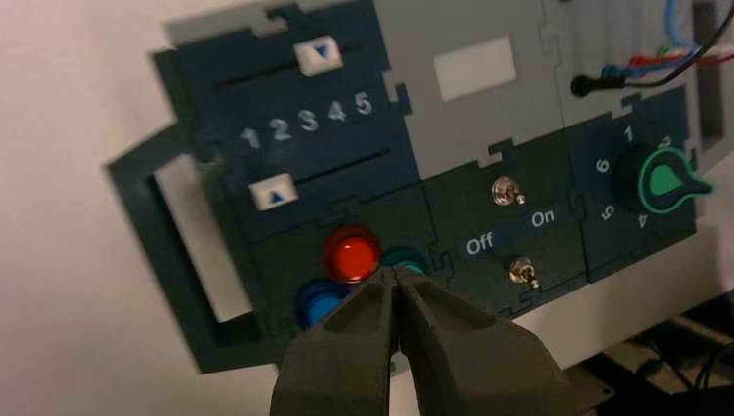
What is the depth value of point (469, 365)? No need to be exact.
8 cm
Is it point (447, 81) or point (314, 48) that's closer to the camera?
Point (314, 48)
If I'm looking through this camera, how far away is point (84, 199)? No need to be exact.
22 cm
